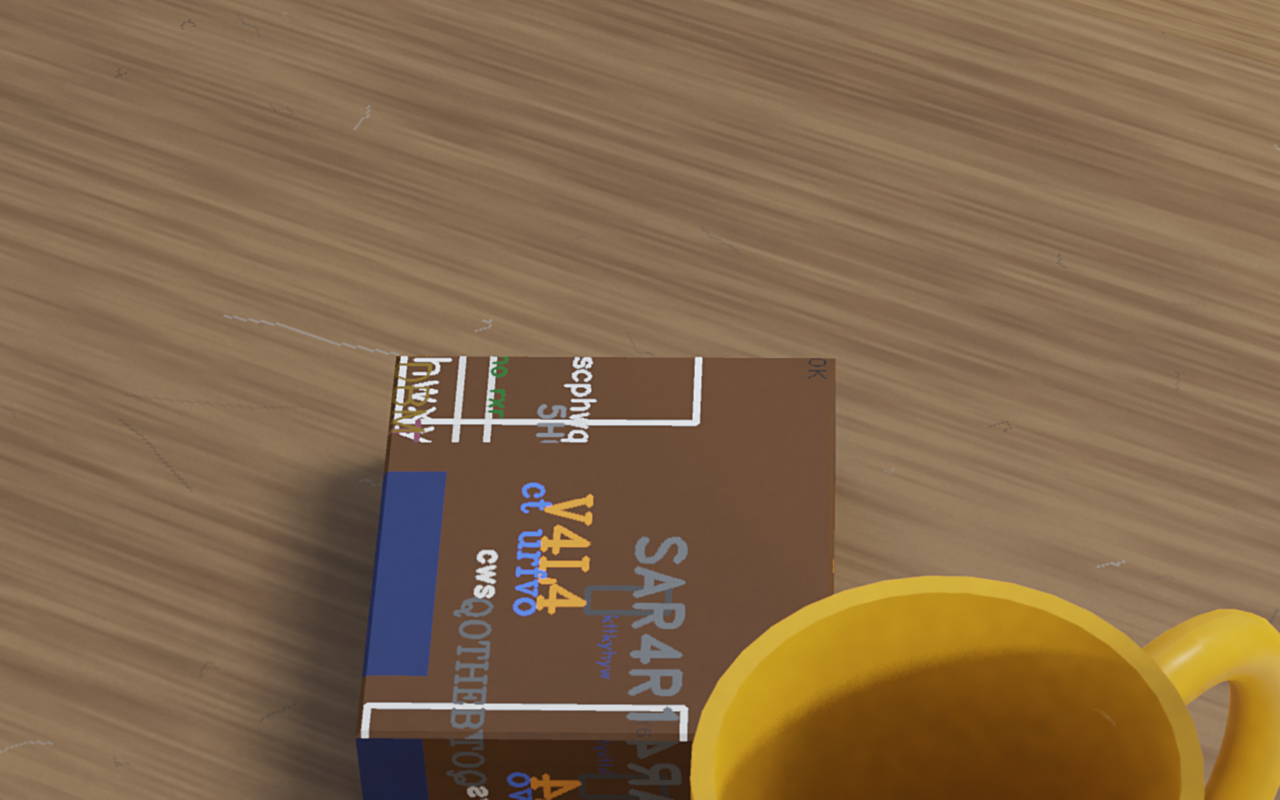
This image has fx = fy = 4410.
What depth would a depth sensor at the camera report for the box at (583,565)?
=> 701mm
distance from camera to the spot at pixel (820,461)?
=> 715mm
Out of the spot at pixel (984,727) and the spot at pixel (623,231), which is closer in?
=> the spot at pixel (984,727)
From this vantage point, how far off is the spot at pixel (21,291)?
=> 784mm
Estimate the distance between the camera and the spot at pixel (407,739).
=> 679mm
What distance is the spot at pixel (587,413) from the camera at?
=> 724mm
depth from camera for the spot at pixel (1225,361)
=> 763mm
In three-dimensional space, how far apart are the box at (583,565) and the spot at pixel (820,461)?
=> 44mm
